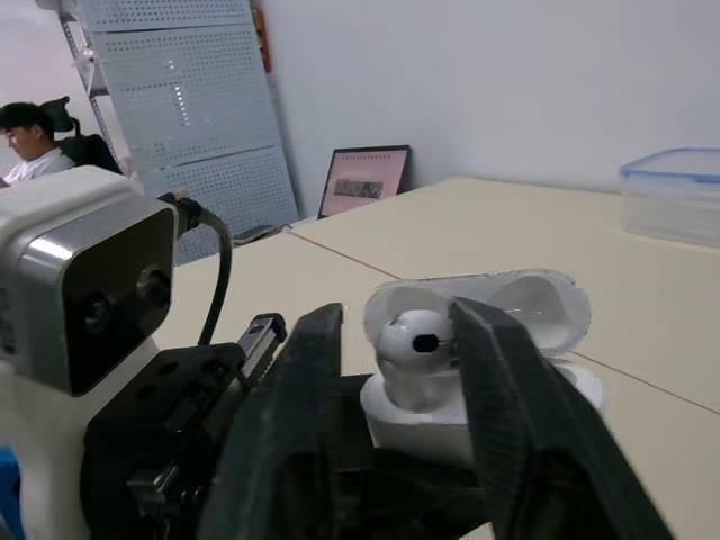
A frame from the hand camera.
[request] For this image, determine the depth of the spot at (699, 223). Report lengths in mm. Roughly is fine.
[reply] 457
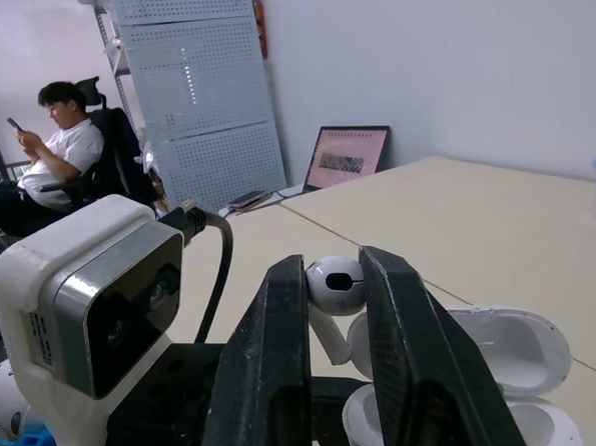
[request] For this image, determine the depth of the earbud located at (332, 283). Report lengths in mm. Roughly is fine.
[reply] 95
